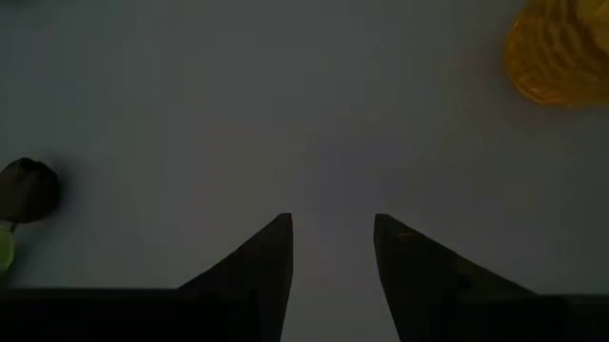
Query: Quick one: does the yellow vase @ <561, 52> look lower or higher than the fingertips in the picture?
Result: higher
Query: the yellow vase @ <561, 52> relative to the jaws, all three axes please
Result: right: 0.090 m, up: 0.058 m and forward: 0.034 m
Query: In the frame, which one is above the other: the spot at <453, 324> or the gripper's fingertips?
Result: the gripper's fingertips
